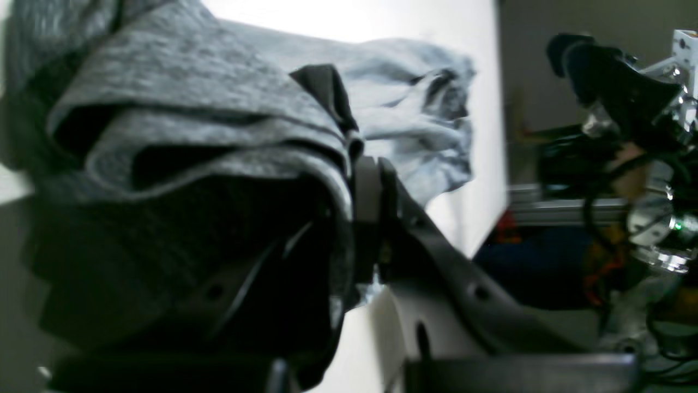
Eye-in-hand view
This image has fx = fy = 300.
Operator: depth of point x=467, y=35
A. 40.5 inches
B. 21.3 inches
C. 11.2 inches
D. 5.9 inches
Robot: B. 21.3 inches
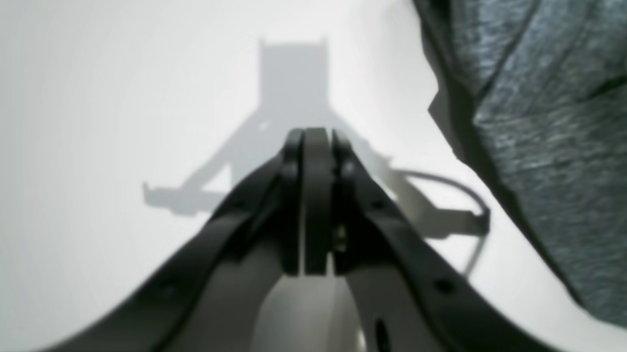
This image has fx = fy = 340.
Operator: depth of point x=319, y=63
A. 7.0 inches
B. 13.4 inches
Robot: A. 7.0 inches
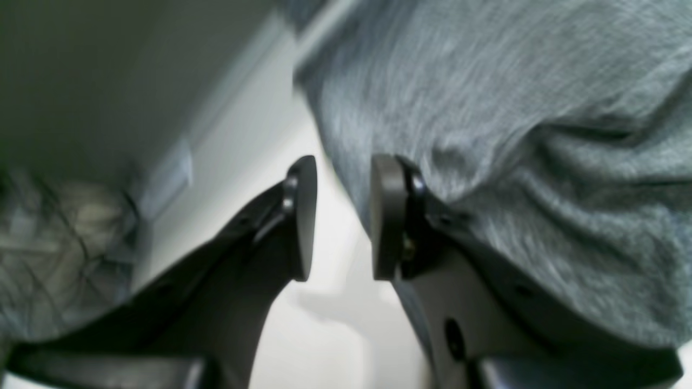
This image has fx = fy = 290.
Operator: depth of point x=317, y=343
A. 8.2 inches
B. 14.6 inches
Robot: A. 8.2 inches
